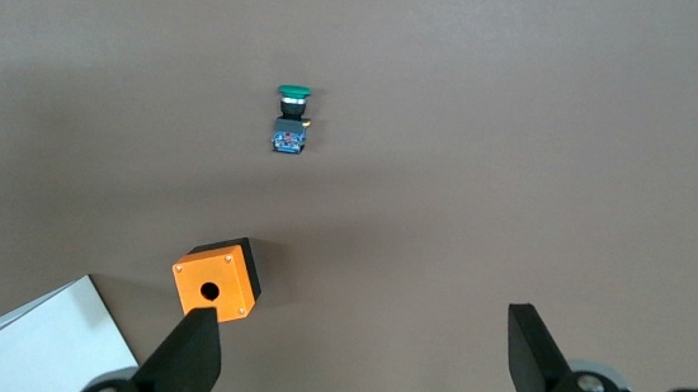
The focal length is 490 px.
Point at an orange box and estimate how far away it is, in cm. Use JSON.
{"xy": [217, 275], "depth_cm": 55.8}
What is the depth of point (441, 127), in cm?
60.3
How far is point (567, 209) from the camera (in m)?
0.615
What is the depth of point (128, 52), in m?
0.592
